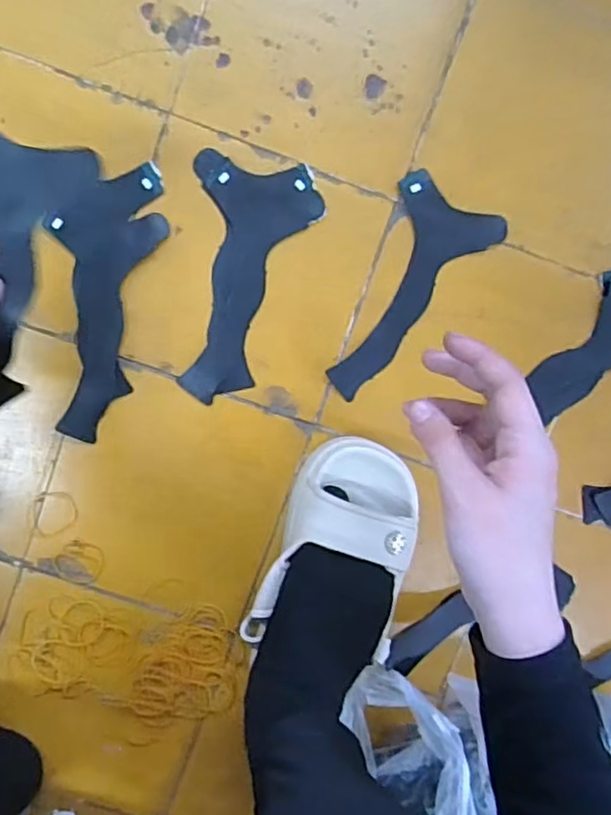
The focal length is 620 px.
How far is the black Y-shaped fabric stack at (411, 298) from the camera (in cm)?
53.4
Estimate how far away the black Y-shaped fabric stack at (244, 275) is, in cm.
52.5
